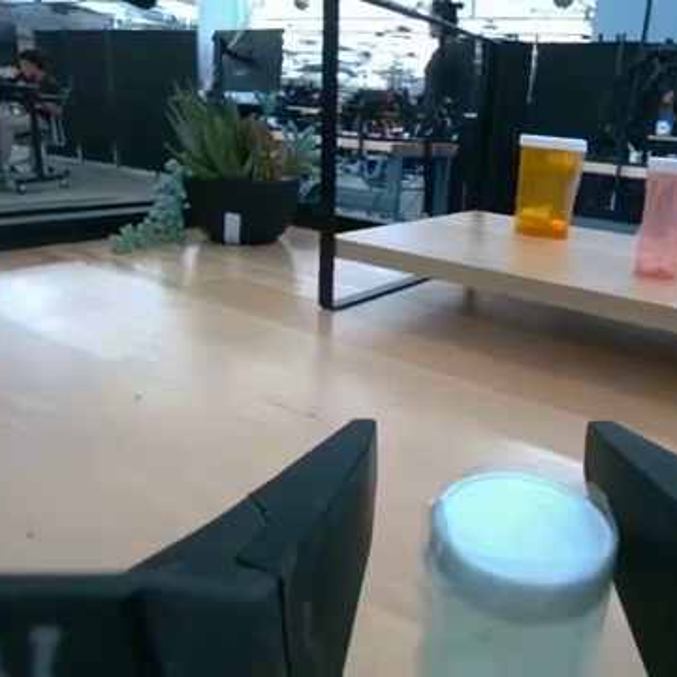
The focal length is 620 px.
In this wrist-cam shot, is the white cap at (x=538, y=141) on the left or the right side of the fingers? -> right
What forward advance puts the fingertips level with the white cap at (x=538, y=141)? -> approximately 0.35 metres
